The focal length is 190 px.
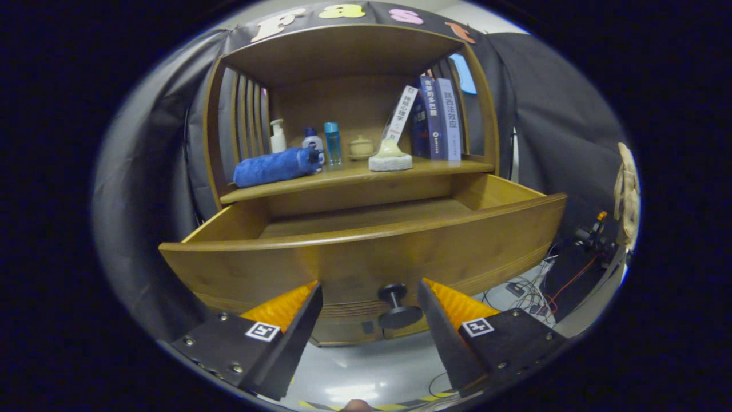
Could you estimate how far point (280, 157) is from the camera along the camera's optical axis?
1.007 feet

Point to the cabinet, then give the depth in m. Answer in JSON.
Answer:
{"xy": [354, 114], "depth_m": 0.533}

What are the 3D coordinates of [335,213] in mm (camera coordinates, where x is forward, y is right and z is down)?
(432, -78, -2)

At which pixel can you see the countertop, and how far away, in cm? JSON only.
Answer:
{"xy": [343, 181], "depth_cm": 27.8}

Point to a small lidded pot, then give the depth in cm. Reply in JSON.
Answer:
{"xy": [361, 147], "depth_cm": 48.8}

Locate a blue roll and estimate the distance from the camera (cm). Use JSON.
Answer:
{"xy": [277, 166], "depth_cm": 30.2}

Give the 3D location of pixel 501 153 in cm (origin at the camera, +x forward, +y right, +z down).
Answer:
(78.0, 71.7, -37.7)

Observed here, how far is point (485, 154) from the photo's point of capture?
0.317m

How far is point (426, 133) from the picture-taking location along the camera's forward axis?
1.349 ft

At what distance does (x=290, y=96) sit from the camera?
47.1 centimetres

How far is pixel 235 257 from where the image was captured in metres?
0.126

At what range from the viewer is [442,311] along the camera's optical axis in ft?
0.296

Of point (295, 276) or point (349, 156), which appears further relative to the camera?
point (349, 156)

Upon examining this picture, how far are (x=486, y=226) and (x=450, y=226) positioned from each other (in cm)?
4.0

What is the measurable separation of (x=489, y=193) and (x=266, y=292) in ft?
1.291

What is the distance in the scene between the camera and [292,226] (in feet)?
1.275

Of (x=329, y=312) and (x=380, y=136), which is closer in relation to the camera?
(x=329, y=312)

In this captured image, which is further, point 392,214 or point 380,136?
point 380,136

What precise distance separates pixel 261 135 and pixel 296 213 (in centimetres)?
28.8

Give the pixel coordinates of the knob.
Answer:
[396,303]

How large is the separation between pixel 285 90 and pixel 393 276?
69.4cm

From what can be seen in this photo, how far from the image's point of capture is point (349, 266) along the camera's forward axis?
13.7 centimetres
